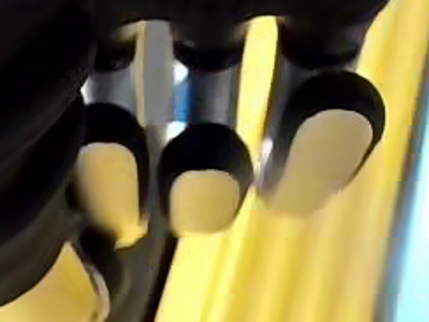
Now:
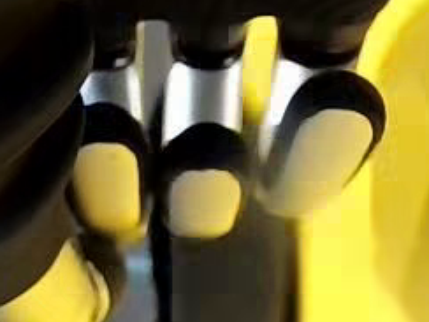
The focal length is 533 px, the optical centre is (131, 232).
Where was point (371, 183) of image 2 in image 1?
[262, 237]
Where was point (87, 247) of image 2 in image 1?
on the gripper
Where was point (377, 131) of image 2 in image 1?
on the gripper
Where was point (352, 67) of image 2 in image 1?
on the gripper
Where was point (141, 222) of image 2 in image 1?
on the gripper
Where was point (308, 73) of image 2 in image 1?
on the gripper
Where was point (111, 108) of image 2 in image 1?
on the gripper
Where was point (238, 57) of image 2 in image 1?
on the gripper
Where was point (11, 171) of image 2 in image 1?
on the gripper
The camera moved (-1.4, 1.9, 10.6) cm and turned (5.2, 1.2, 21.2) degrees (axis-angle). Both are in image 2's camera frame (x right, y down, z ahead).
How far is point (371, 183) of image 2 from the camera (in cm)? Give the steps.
In image 1: (262, 237)
Lens distortion: small
With the camera's turn undone = (262, 237) rotated by (-5.2, -1.2, -21.2) degrees = (252, 239)
Parallax in x = 252 - 371 = -119 px
Pixels from centre = 252 - 131 = 121 px
Depth = (focal length * move right - pixels from centre * move ahead) / parallax = (533 * (-1.4) - 121 * 10.6) / (-119) = (-746.2 - 1282.6) / (-119) = -2028.8 / (-119) = 17.0 cm
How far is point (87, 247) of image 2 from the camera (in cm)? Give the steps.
In image 1: it moves with the camera, so can't triangulate
Depth by eye ~ 10.7 cm
